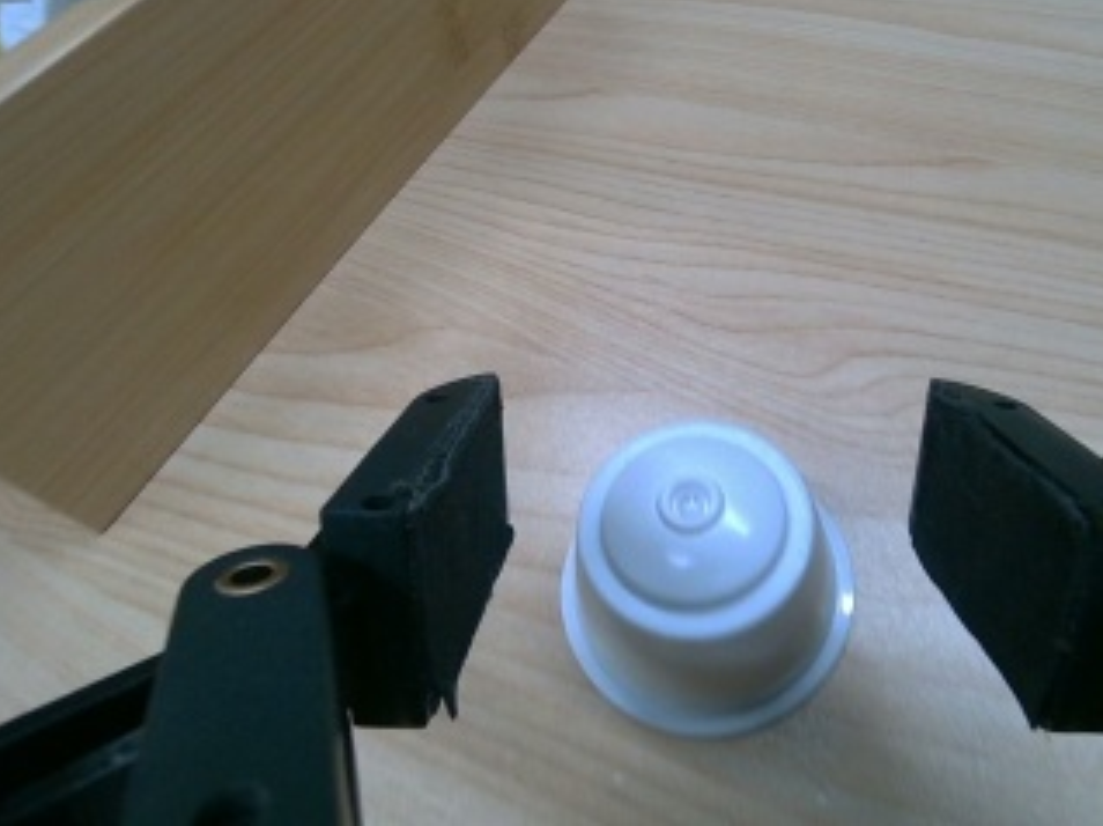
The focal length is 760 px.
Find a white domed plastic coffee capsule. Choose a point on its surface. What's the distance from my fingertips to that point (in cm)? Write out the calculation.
Where the fingertips would meet: pixel (710, 453), depth ≈ 11.2 cm
White domed plastic coffee capsule: pixel (705, 581), depth ≈ 10.9 cm
Ahead = object depth − fingertip depth = 10.9 − 11.2 = -0.3 cm
Right of the fingertips ≈ -0.1 cm
Down from the fingertips ≈ 1.8 cm
Distance = √(ahead² + right² + down²) = √((-0.3)² + (-0.1)² + 1.8²) = 1.8 cm
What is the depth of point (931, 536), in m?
0.096
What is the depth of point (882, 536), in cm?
14.2
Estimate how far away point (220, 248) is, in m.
0.168
